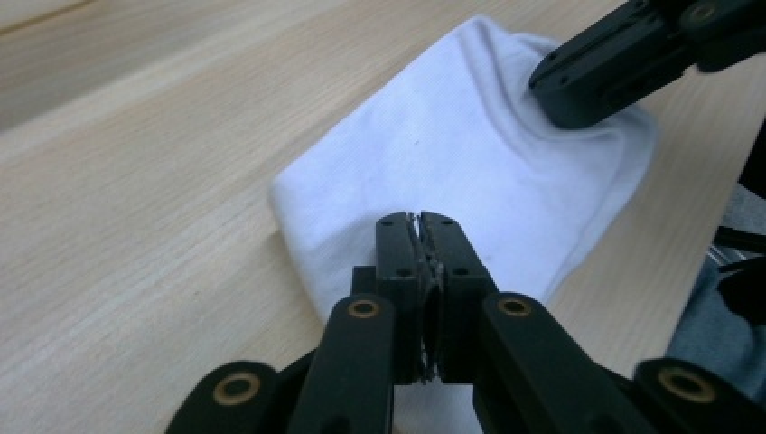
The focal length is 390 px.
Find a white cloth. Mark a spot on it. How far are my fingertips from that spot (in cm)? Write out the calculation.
Where the fingertips would meet: pixel (416, 243), depth ≈ 11.4 cm
White cloth: pixel (470, 154), depth ≈ 14.7 cm
Ahead = object depth − fingertip depth = 14.7 − 11.4 = 3.3 cm
Right of the fingertips ≈ 2.3 cm
Down from the fingertips ≈ -3.1 cm
Straight-line distance = √(ahead² + right² + down²) = √(3.3² + 2.3² + (-3.1)²) = 5.1 cm
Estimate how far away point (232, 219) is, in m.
0.118
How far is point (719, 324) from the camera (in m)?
0.226
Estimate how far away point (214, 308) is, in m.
0.107
